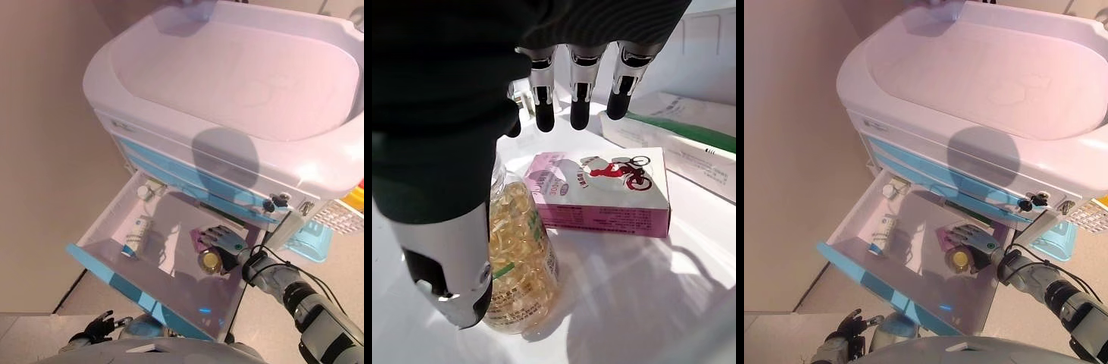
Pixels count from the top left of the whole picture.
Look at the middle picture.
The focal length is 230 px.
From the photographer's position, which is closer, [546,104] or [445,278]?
[445,278]

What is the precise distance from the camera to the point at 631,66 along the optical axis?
4.02 inches

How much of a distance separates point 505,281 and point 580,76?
0.347 ft

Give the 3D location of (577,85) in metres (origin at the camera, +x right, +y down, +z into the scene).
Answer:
(0.012, -0.048, 0.118)

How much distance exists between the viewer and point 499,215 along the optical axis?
0.354 feet

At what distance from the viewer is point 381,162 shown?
1.85 inches

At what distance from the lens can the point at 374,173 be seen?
5.0 cm

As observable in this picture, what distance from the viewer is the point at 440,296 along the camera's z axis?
68mm

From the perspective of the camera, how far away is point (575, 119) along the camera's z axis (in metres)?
0.14

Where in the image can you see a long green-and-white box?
[705, 152]

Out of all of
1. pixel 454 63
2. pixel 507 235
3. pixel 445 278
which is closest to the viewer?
pixel 454 63

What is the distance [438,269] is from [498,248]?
0.05 m

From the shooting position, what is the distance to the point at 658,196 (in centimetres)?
14.9

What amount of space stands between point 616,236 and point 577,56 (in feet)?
0.38

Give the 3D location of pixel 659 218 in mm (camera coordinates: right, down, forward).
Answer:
(67, 23, 145)

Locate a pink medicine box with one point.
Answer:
(599,190)

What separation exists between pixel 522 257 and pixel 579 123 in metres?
0.08

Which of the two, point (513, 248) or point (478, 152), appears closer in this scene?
point (478, 152)

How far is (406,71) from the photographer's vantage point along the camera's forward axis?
0.04 meters
